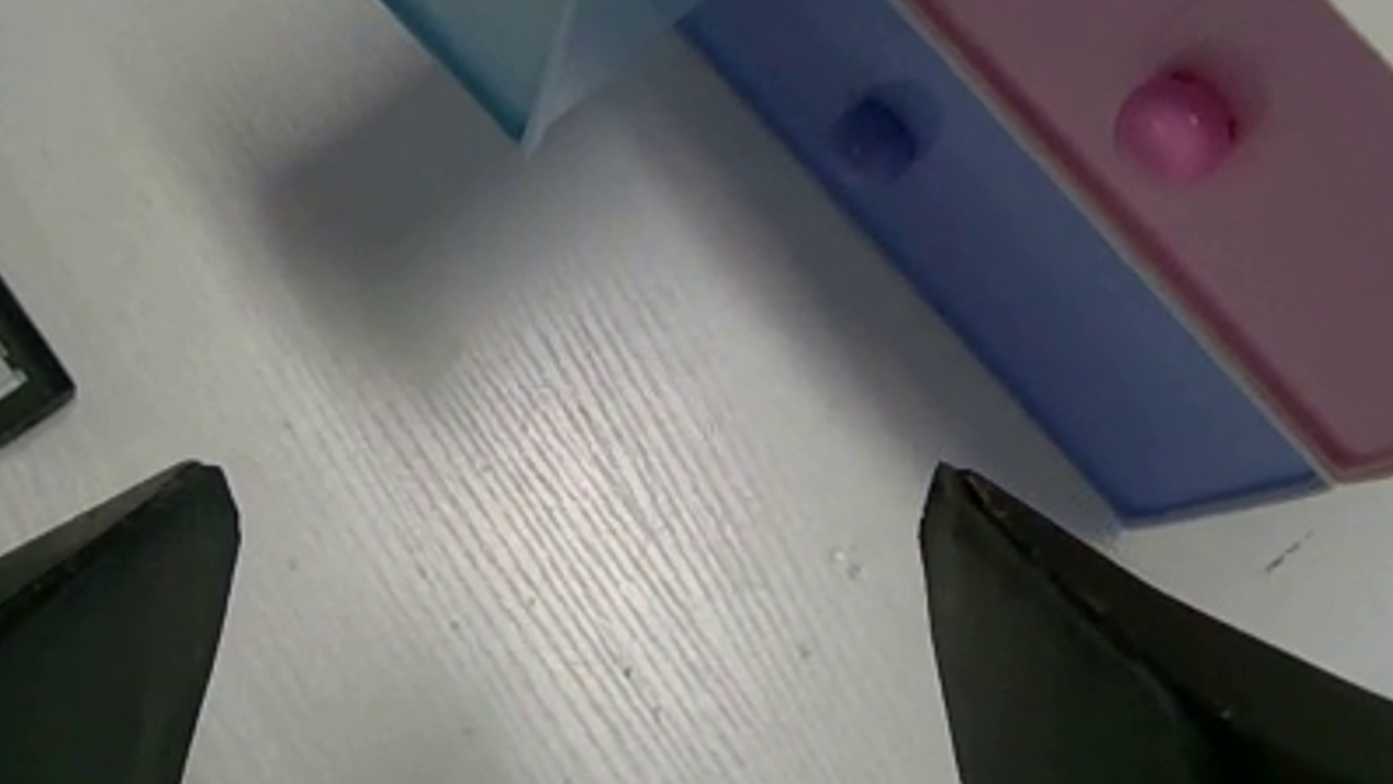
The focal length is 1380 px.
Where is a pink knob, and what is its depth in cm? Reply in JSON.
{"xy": [1174, 127], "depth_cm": 22.6}
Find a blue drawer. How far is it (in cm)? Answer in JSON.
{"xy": [1167, 435], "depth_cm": 30.1}
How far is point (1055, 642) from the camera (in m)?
0.11
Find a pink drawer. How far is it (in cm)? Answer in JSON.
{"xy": [1321, 225], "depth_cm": 22.5}
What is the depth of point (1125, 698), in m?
0.09
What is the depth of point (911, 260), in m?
0.34
